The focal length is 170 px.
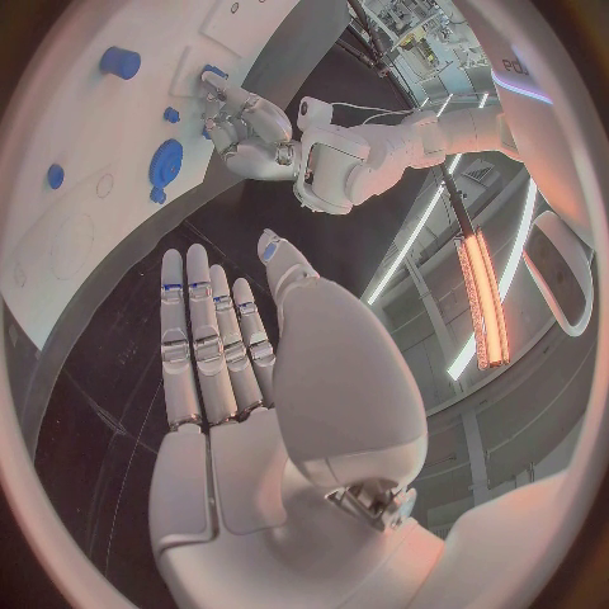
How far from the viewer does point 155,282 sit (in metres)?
0.66

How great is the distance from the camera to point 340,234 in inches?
47.06

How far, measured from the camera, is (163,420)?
51.7 centimetres

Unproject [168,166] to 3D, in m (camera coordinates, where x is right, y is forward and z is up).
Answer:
(-0.183, 0.168, 0.154)

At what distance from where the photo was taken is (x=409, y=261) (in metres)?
2.35

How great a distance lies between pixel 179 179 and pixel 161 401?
698 millimetres

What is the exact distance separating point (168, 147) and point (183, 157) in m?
0.07

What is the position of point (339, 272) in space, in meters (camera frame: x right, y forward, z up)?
(0.317, 1.304, 0.197)

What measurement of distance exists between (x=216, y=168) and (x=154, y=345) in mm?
647

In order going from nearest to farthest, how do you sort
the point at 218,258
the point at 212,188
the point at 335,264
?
the point at 212,188 < the point at 218,258 < the point at 335,264

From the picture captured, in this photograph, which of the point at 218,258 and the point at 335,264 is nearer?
the point at 218,258

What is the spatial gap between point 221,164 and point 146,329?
25.17 inches

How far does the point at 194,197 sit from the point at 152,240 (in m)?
0.14

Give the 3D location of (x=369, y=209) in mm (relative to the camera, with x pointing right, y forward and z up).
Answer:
(541, 1166, 572)

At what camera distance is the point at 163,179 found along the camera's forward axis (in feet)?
0.57

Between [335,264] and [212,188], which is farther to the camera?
[335,264]

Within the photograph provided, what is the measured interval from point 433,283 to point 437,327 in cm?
78.7

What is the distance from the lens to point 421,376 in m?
2.19

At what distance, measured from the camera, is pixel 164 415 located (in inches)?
20.49

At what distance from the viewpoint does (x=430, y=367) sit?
2122mm

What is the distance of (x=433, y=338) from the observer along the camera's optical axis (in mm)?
2174

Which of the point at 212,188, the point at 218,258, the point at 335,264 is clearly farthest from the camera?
the point at 335,264
